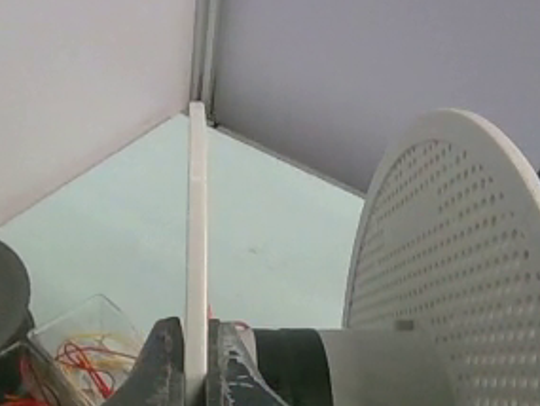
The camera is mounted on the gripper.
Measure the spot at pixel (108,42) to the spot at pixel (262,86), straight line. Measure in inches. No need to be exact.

10 in

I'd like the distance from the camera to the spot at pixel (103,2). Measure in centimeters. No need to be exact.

83 cm

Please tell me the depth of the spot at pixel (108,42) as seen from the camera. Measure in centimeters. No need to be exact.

86 cm

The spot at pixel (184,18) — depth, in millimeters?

980 mm

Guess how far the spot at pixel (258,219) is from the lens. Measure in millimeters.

875 mm

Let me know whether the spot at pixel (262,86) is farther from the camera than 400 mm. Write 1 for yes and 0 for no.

1

